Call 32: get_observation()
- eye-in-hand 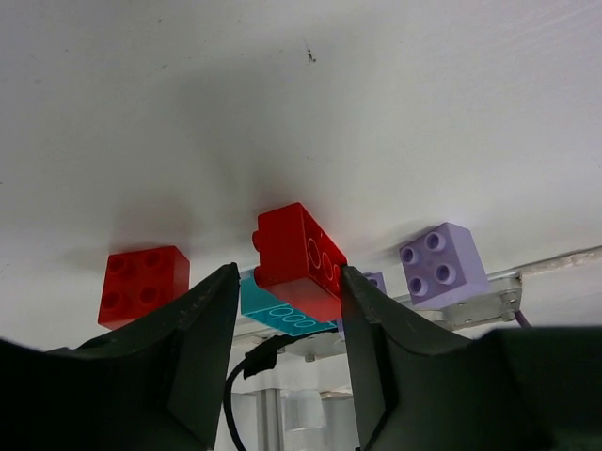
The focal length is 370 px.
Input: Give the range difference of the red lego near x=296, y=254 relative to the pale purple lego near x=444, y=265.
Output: -3.1 cm
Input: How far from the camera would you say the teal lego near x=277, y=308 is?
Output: 18.8 cm
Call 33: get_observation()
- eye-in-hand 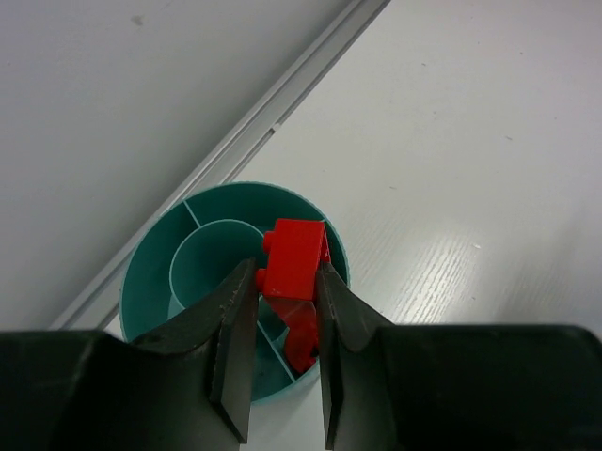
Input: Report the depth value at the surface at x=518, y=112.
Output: 38.7 cm
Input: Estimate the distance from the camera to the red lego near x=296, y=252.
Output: 13.0 cm
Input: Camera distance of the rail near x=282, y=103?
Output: 44.8 cm
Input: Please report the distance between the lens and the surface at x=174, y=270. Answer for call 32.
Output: 16.0 cm
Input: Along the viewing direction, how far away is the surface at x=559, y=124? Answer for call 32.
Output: 12.0 cm
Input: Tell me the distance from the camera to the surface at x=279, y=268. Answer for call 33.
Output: 12.9 cm
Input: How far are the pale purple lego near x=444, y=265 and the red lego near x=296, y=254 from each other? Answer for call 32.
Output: 7.4 cm
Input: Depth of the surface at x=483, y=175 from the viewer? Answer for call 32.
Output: 14.2 cm
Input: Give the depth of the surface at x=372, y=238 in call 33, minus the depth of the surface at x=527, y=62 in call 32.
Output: 24.2 cm
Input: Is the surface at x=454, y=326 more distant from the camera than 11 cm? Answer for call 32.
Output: yes
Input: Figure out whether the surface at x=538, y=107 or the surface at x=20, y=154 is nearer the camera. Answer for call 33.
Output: the surface at x=20, y=154
